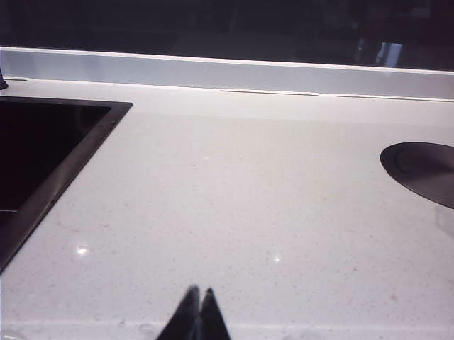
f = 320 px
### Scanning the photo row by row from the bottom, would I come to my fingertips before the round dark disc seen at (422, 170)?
yes

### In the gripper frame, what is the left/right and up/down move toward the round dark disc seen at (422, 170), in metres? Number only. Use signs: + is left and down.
[-0.227, 0.103]

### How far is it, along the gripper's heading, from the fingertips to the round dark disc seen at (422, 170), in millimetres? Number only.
267

